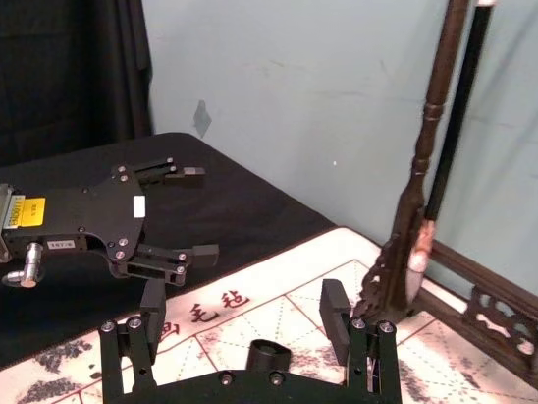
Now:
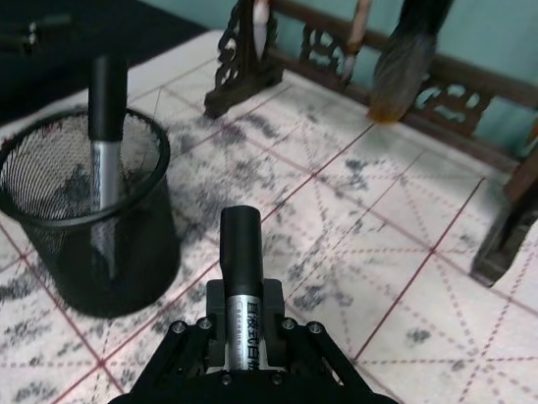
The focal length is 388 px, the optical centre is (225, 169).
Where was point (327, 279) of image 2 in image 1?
out of view
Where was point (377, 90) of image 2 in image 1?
out of view
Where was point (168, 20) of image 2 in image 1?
[290, 206]
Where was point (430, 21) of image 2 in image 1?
out of view
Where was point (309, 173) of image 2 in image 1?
out of view
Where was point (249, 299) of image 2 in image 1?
out of view
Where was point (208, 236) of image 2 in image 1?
out of view
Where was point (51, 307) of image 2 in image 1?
out of view
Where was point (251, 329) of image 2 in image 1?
out of view
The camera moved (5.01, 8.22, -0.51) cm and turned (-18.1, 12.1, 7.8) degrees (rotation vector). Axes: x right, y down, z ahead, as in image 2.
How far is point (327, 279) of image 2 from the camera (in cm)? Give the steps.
Same point in image 1: out of view, so can't triangulate
Estimated depth ≈ 24.6 cm
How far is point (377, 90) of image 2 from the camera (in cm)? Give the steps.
Same point in image 1: out of view, so can't triangulate
Estimated depth ≈ 25.2 cm
